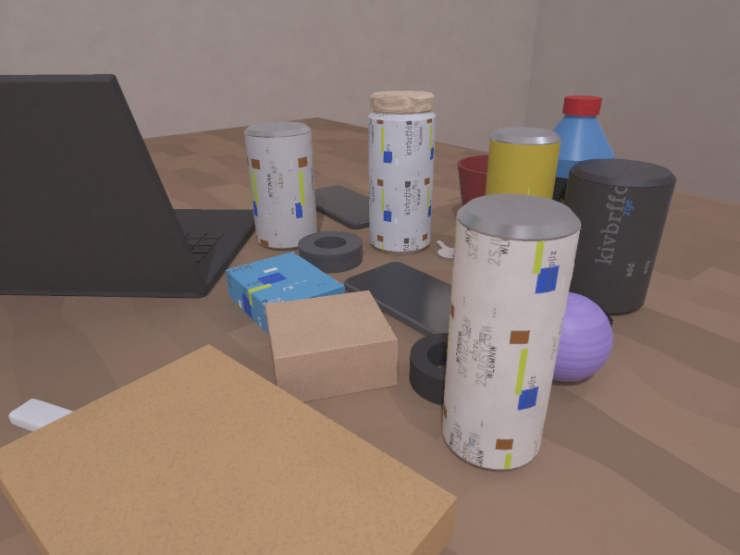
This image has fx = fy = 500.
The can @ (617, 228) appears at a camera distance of 363 mm.
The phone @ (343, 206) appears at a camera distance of 629 mm.
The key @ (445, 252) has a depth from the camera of 509 mm.
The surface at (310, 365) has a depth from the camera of 297 mm.
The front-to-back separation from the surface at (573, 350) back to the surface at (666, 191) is 62 mm.
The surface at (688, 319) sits 391 mm from the camera.
